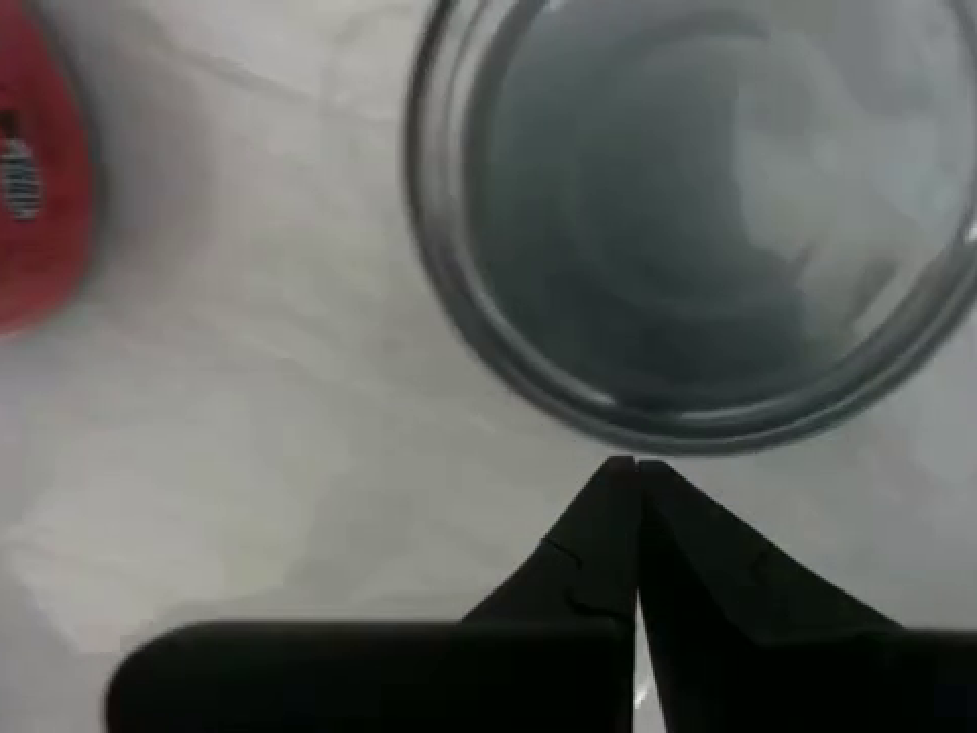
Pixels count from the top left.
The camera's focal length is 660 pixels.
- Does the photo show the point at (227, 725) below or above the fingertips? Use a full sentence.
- In the photo, the point at (227, 725) is below the fingertips.
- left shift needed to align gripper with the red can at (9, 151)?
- yes
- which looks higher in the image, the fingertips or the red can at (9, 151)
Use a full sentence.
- In the image, the red can at (9, 151) appears higher than the fingertips.
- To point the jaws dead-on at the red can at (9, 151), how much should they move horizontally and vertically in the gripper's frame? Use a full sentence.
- In the tool frame, pointing the fingers straight at the red can at (9, 151) calls for a shift of 10.5 cm left and 5.2 cm up.
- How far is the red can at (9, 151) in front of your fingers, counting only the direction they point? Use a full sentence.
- Ignoring sideways offset, the red can at (9, 151) is ahead of the fingertips along the tool axis by 1.7 cm.
